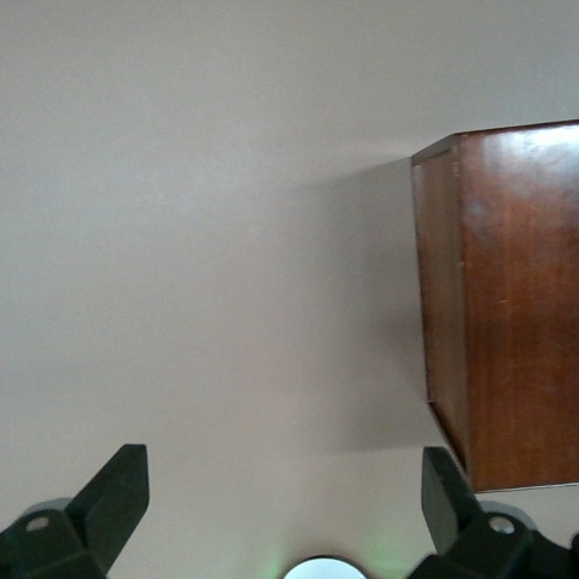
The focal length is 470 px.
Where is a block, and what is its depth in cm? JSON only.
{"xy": [557, 226], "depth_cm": 40.9}
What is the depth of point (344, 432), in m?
0.678
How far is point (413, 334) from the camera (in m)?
0.648
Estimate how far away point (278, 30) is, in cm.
58.0
